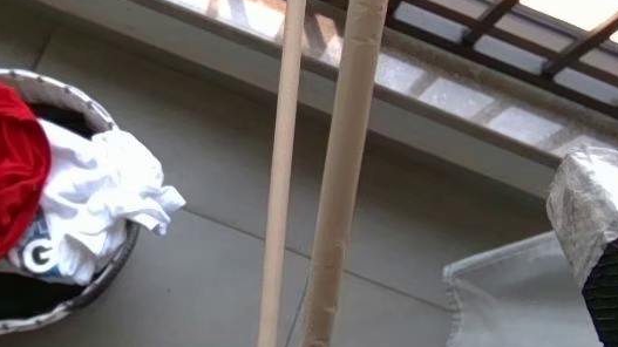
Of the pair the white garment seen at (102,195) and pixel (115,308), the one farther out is pixel (115,308).
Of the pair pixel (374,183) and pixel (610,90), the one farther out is pixel (374,183).
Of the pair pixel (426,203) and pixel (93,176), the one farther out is pixel (426,203).
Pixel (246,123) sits 1.38 metres from the camera.
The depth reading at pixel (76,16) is 1.31 metres.
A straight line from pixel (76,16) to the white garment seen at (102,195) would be 0.51 metres long.
